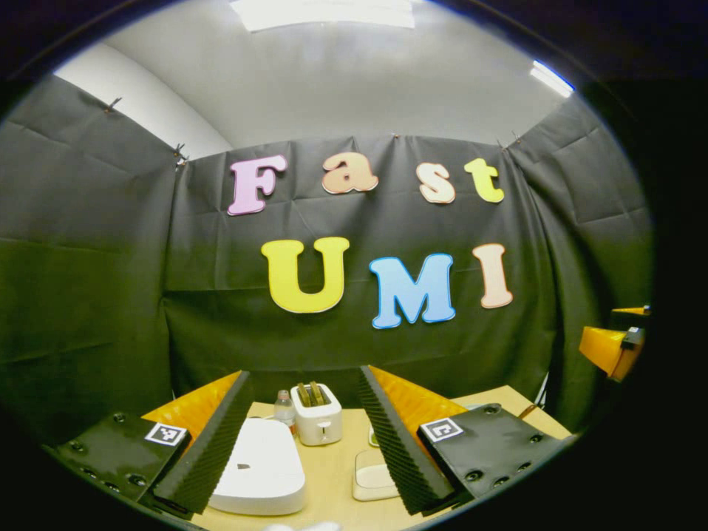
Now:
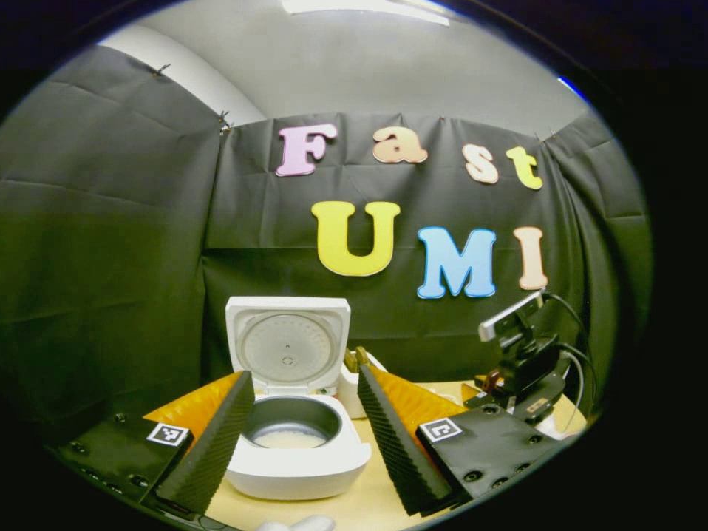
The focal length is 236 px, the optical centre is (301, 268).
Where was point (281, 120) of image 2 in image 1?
[234, 153]
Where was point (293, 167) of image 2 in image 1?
[243, 205]
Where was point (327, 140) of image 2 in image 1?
[277, 173]
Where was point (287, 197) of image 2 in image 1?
[238, 237]
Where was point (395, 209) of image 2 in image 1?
[344, 244]
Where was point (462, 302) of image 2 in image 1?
[420, 329]
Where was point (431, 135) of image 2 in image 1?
[383, 158]
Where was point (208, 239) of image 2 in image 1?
[167, 281]
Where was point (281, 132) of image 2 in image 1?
[233, 167]
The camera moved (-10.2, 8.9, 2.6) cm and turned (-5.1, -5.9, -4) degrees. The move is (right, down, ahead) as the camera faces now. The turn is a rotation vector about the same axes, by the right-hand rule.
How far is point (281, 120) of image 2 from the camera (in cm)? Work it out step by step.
In image 1: (234, 153)
Lens distortion: too large to triangulate
Estimated depth ~ 109.1 cm
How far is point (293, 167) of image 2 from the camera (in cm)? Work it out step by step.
In image 1: (243, 205)
Lens distortion: too large to triangulate
Estimated depth ~ 103.1 cm
